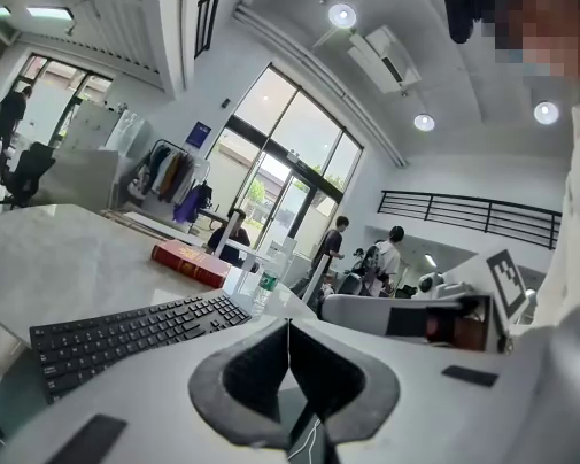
- lens-to-point (354, 120) distance: 3.91m
- Euclidean point (396, 333)–point (376, 126): 4.93m
- point (424, 138) or point (247, 115) in front: point (247, 115)
